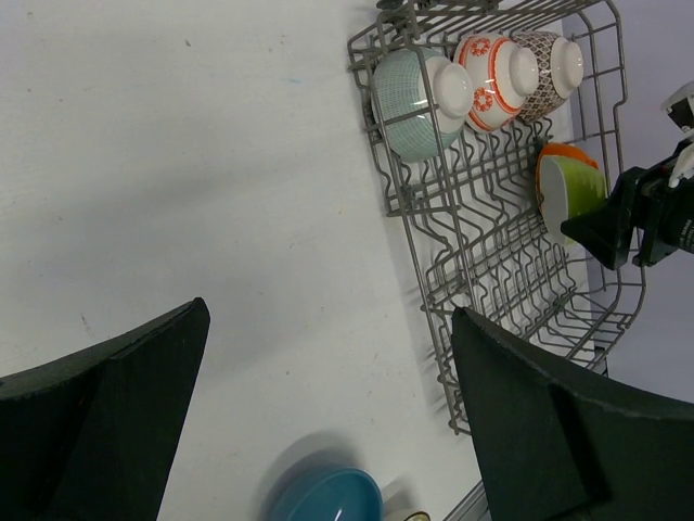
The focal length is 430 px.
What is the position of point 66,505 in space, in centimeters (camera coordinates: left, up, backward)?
(5.2, -4.5, -7.8)

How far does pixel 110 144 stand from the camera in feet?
0.907

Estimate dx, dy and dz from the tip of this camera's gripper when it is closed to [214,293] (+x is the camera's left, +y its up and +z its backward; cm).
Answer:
(9.5, -0.6, -17.6)

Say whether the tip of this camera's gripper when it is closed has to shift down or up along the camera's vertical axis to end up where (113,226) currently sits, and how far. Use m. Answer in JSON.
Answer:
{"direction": "up", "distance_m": 0.042}

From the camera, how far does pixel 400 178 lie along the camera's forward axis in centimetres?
43.6

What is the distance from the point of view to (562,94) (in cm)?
53.8

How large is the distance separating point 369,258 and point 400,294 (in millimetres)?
59

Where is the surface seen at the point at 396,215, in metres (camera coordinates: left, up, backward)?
(-0.050, 0.047, -0.421)

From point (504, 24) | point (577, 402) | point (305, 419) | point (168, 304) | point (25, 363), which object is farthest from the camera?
point (504, 24)

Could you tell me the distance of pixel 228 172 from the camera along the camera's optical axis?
0.327 m

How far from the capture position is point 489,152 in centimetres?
53.5

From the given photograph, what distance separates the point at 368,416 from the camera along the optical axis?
0.431 meters

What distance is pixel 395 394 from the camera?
0.454 meters

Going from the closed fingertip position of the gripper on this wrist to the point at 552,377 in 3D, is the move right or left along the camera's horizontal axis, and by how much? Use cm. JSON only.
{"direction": "right", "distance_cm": 4.7}

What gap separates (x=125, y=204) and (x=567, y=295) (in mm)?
644

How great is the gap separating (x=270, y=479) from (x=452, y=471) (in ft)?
0.870

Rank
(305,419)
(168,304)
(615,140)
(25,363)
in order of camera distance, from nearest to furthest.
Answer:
(25,363), (168,304), (305,419), (615,140)

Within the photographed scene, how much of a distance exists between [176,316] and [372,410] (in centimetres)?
34.6

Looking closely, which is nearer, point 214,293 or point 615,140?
point 214,293

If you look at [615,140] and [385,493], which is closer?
[385,493]

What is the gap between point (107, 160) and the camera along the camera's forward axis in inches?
10.87

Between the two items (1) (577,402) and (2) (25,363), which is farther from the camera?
(2) (25,363)

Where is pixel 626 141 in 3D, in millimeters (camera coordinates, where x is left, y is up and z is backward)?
(-443, 192, -663)

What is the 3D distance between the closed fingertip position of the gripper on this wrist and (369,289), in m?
0.275

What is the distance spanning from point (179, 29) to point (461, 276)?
1.231 ft

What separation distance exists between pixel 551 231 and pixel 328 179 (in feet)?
0.948

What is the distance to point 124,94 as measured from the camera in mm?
280
